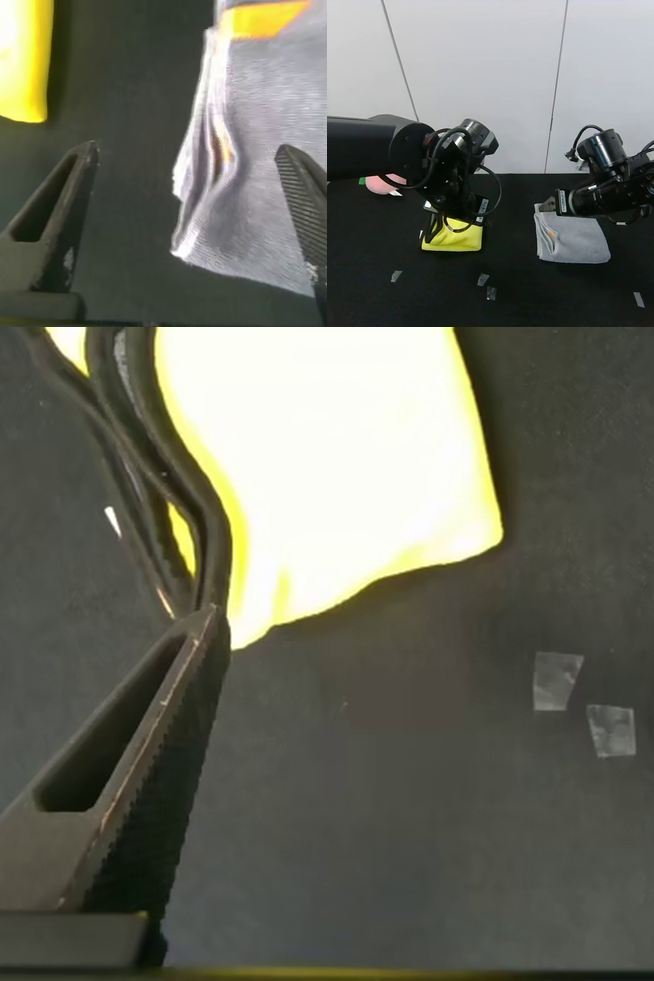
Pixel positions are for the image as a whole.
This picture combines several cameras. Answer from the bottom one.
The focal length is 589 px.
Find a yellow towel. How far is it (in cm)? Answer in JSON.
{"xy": [335, 475], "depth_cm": 21.0}
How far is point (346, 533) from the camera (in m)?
0.214
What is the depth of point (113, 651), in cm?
29.5
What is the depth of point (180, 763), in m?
0.095
